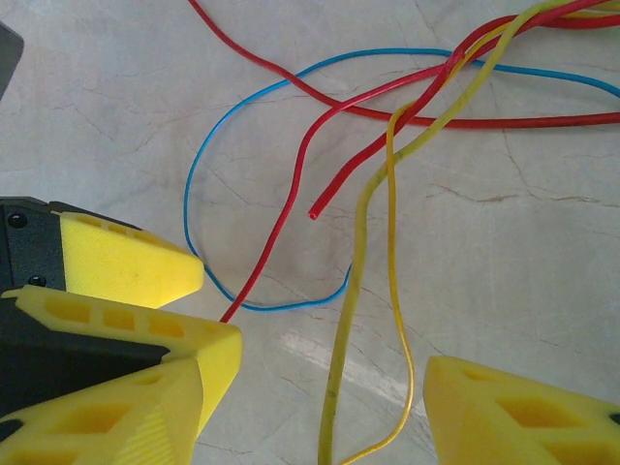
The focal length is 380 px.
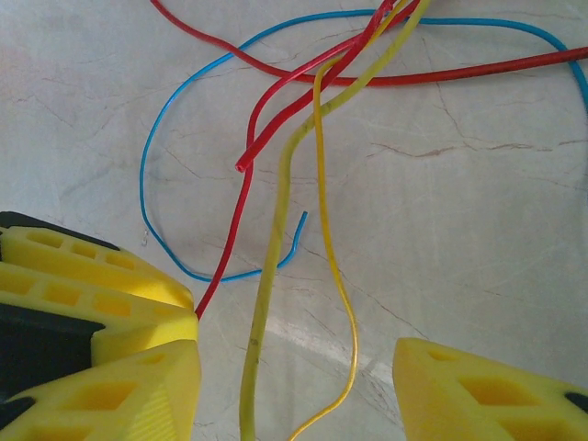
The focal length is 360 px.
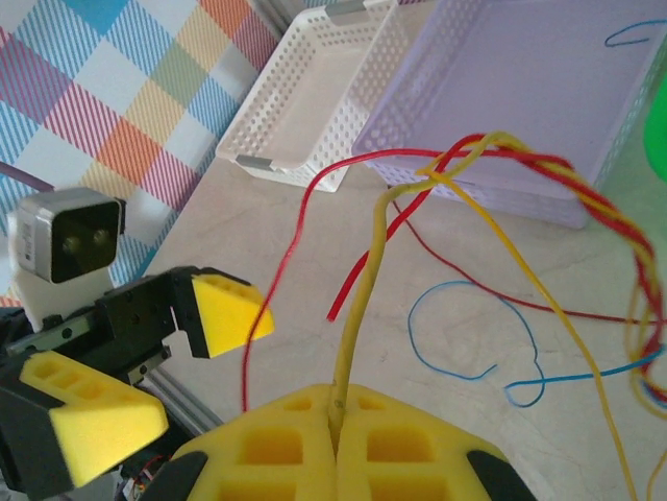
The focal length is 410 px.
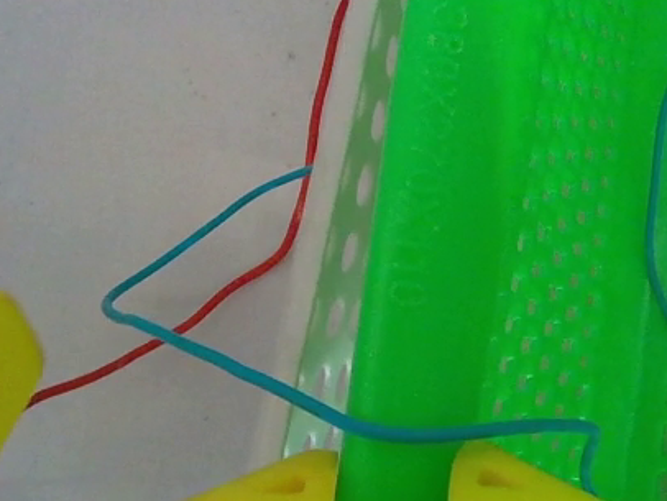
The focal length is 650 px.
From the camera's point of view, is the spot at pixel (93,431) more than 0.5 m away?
No.
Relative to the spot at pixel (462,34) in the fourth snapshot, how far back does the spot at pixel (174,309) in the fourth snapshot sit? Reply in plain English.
The gap is 0.127 m.
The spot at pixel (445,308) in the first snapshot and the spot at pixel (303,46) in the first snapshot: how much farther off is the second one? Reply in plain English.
Looks like 0.032 m.
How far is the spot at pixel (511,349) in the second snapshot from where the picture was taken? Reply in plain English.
It's 0.116 m away.
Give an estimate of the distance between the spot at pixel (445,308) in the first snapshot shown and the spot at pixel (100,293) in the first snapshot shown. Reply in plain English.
Approximately 0.141 m.
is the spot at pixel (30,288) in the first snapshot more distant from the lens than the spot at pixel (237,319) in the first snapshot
No.
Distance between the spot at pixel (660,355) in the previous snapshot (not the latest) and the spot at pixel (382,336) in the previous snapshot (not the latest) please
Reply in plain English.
It's about 0.239 m.
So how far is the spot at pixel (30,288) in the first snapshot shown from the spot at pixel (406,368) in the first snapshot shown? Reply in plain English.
~0.128 m
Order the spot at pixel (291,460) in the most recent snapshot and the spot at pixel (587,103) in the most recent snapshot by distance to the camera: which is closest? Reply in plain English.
The spot at pixel (291,460) in the most recent snapshot is closer.
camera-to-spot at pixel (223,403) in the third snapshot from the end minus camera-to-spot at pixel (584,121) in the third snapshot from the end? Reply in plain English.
Approximately 0.072 m.
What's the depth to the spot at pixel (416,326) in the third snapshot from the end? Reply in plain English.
About 0.131 m from the camera.
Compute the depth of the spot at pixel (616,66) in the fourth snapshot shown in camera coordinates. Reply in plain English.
Close to 0.150 m.
